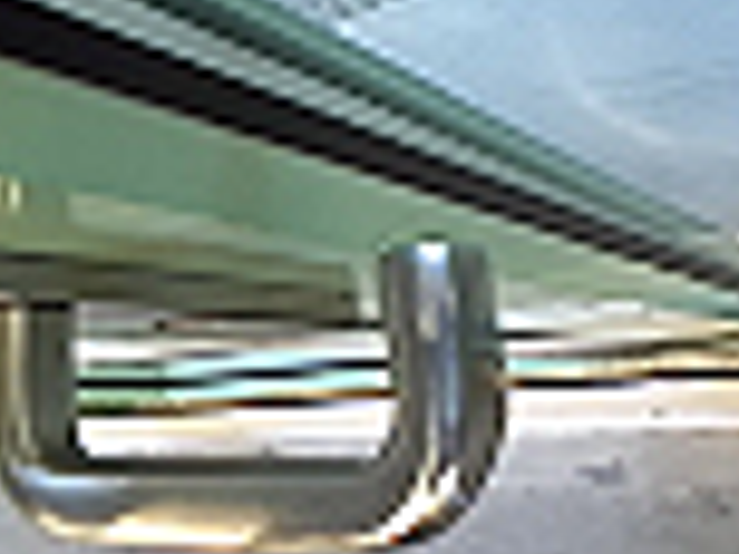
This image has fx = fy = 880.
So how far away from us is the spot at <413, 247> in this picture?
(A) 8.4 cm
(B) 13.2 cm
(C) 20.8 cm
(C)
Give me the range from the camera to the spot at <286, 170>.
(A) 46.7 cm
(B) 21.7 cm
(B)
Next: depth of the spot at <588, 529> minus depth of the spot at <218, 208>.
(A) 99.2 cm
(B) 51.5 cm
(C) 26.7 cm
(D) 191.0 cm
(A)
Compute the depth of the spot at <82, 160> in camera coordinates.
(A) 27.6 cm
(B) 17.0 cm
(B)
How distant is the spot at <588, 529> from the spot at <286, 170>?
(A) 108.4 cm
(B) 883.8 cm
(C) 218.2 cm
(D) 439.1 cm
(A)
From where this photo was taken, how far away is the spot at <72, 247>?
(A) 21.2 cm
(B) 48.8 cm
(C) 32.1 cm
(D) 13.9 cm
(A)
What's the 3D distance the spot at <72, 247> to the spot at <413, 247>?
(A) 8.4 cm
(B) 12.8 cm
(A)
